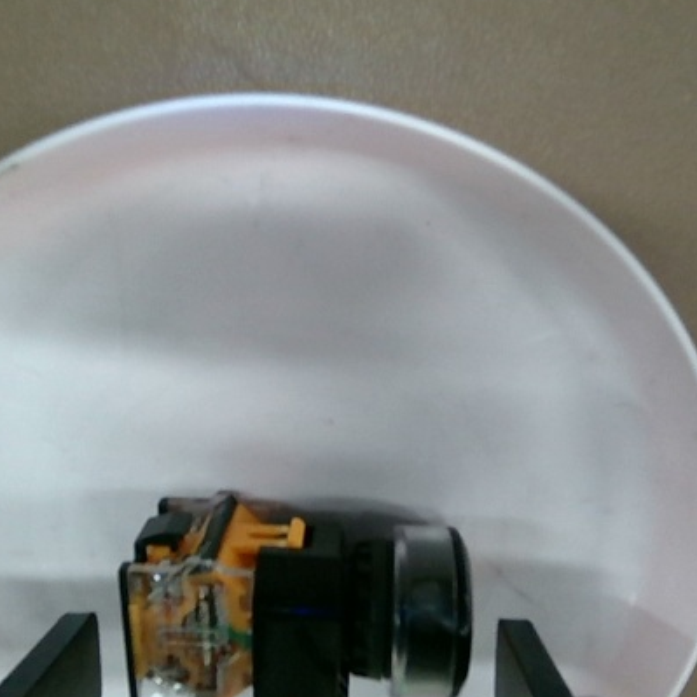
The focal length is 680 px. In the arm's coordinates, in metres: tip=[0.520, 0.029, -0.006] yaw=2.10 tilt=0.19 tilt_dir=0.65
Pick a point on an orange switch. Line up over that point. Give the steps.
Orange switch: at (289, 622)
Going straight down, the gripper lands at: (303, 635)
Gap right in the image ≈ -0.001 m
Gap up in the image ≈ 0.026 m
Image right, in the arm's axes = (cos(yaw), sin(yaw)) = (cos(2.10), sin(2.10)) = (-0.505, 0.863)
Image up, in the arm's axes = (-sin(yaw), cos(yaw)) = (-0.863, -0.505)
Move = gap right × image right + gap up × image up = -0.001 × (-0.505, 0.863) + 0.026 × (-0.863, -0.505) = (-0.022, -0.014) m
New position = tip + move = (0.520, 0.029) + (-0.022, -0.014) = (0.498, 0.015) m
Length of the move = √((-0.022)² + (-0.014)²) = 0.026 m
Lined up already (within 0.02 m)? 0.026 ≥ 0.02, so no
